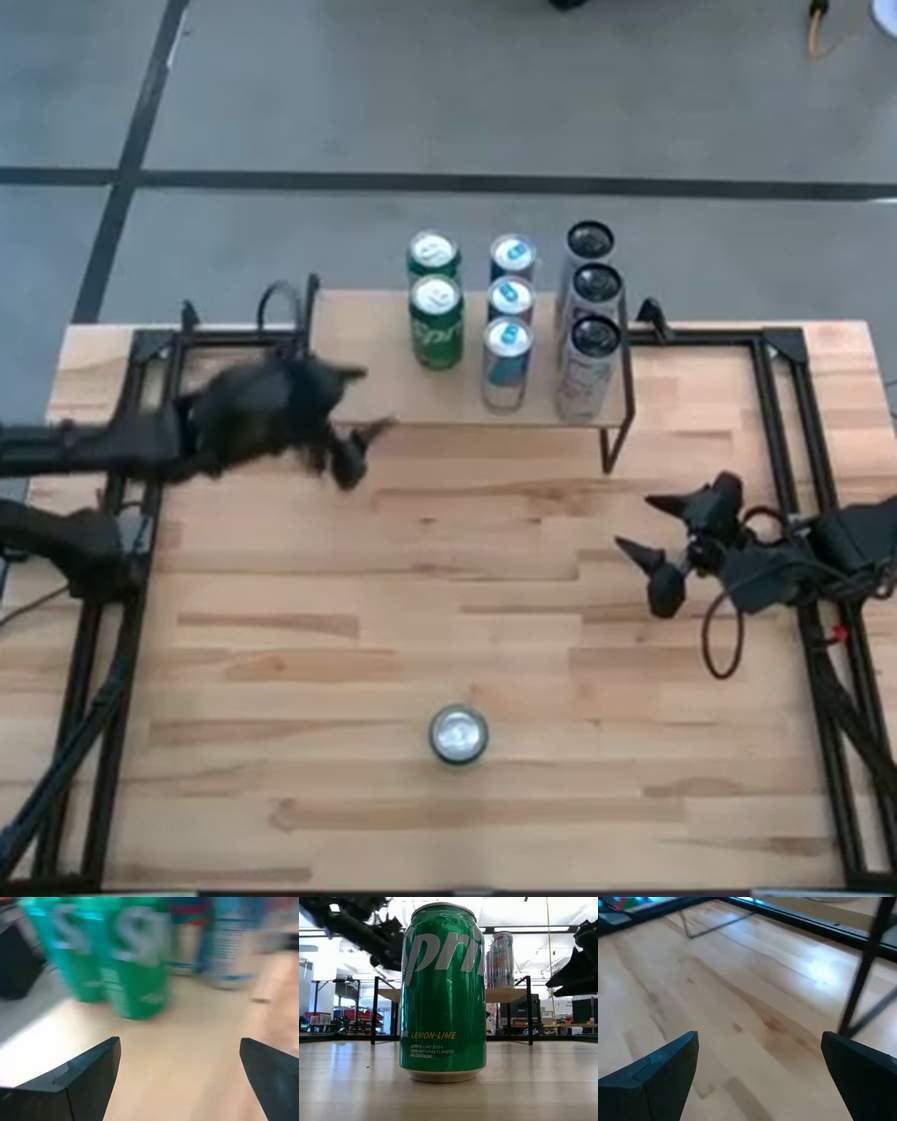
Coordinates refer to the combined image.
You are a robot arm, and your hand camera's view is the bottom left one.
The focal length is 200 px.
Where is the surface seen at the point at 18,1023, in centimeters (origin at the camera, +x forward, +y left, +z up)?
(176.4, 110.4, -11.9)

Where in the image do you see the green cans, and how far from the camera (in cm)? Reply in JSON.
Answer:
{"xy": [139, 965], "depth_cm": 16.9}

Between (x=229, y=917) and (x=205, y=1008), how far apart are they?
0.090 meters

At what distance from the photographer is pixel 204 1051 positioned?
0.543 ft

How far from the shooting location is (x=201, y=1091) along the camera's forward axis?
0.141 meters

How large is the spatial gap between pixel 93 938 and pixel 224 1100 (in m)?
0.257

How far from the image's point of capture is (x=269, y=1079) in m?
0.078

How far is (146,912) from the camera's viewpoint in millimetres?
147

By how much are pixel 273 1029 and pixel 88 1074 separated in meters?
0.358

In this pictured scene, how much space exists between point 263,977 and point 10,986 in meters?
2.169

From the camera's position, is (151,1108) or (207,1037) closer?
(151,1108)

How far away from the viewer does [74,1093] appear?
0.207ft

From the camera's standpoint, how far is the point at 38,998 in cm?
198.7

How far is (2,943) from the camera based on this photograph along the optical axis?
1820 millimetres

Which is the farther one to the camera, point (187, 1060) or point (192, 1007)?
point (192, 1007)

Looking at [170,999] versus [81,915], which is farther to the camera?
[170,999]

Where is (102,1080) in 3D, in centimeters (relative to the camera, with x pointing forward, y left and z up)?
(8.3, 1.9, -2.9)

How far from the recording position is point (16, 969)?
1.953m
